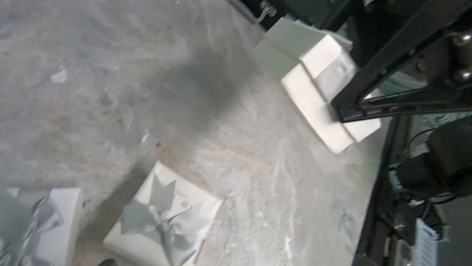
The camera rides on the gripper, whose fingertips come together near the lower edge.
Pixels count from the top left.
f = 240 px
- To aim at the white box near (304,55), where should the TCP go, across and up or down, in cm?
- Right by 4.1 cm; up by 6.0 cm
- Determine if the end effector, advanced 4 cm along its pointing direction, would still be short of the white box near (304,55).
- Yes
